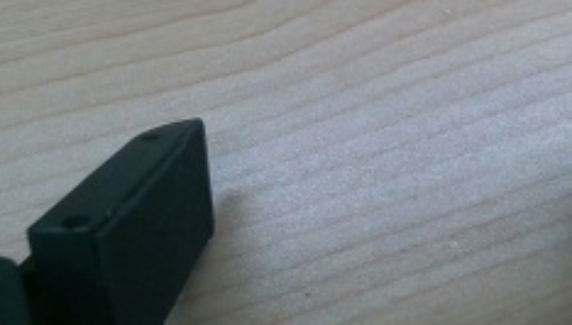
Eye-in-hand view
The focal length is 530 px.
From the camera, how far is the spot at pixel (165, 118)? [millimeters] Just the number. 121
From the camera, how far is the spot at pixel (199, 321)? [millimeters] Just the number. 103
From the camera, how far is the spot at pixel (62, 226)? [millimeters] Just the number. 67
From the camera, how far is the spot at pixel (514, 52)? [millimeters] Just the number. 117
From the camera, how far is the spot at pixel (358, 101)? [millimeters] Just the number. 117
